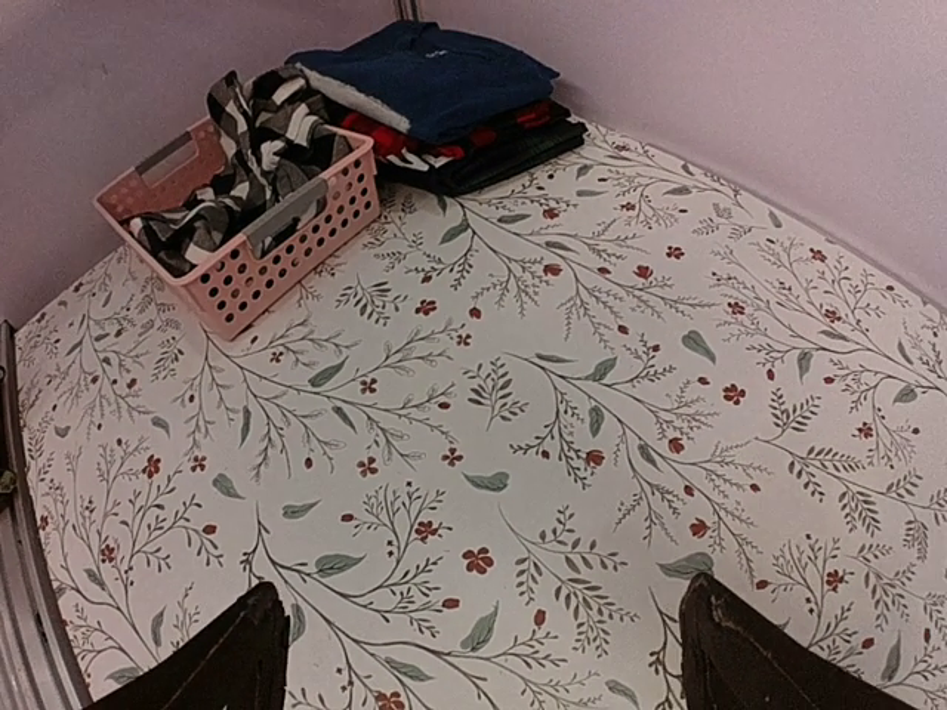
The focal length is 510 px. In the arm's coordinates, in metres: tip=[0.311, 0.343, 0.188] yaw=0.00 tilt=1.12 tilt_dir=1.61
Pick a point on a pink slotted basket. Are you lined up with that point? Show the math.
Pink slotted basket: pixel (234, 284)
Spot straight below the gripper: (516, 661)
Error right in the picture ≈ -0.201 m
Error up in the picture ≈ 0.253 m
Picture right, in the arm's axes = (cos(yaw), sin(yaw)) = (cos(0.00), sin(0.00)) = (1.000, 0.000)
Picture up, in the arm's axes = (-sin(yaw), cos(yaw)) = (0.000, 1.000)
Move = error right · picture right + error up · picture up = -0.201 · (1.000, 0.000) + 0.253 · (0.000, 1.000) = (-0.201, 0.253) m
New position = tip + move = (0.311, 0.343) + (-0.201, 0.253) = (0.110, 0.596) m
Distance to move = √((-0.201)² + 0.253²) = 0.323 m
Lined up (within 0.02 m)? 0.323 ≥ 0.02, so no
